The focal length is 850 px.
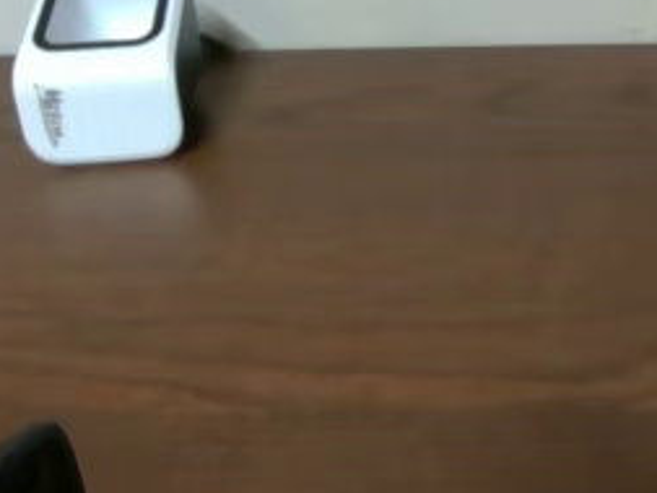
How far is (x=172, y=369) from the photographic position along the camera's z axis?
0.366m

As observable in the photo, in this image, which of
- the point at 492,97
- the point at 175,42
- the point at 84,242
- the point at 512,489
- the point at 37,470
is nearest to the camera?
the point at 37,470

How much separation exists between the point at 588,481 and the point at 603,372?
5.3cm

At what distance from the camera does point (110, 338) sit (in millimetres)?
386

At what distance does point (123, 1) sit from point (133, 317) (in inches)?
8.29

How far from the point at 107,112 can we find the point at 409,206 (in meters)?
0.175

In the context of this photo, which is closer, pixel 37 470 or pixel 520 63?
pixel 37 470

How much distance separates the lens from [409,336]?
361 millimetres

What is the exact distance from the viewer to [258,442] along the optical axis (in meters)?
0.328

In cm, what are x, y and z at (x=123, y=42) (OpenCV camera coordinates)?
(-11.0, -11.3, 48.3)

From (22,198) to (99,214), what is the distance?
0.051 m

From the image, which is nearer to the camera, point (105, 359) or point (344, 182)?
point (105, 359)

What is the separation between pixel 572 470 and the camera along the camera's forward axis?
11.56 inches

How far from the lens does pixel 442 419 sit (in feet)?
1.059

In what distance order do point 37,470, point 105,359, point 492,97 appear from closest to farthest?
point 37,470
point 105,359
point 492,97

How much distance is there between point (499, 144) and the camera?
0.481 metres

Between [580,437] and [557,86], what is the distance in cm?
29.2

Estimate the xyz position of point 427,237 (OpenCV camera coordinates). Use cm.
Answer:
(5.0, -0.5, 41.6)

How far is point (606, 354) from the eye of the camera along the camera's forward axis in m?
0.336

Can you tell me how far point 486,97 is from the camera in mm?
532

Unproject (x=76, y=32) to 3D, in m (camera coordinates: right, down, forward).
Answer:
(-0.139, -0.122, 0.498)

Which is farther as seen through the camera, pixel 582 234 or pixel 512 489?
pixel 582 234

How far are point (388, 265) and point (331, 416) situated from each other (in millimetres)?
93
